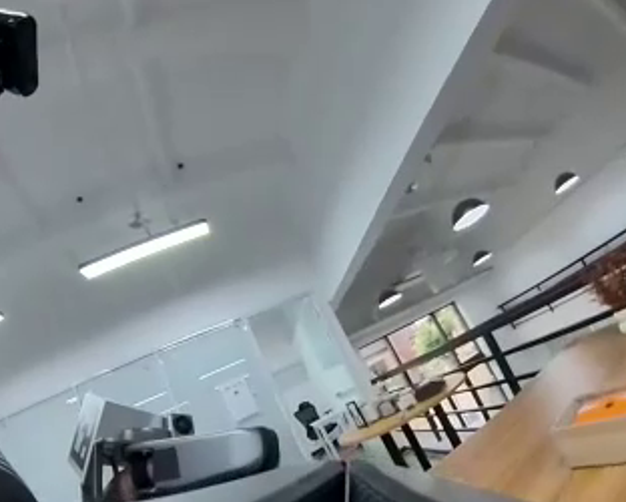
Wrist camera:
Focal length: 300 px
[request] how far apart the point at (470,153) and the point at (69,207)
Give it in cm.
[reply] 614 cm
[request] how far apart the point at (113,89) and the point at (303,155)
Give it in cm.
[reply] 217 cm
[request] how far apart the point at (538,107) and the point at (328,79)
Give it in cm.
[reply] 457 cm
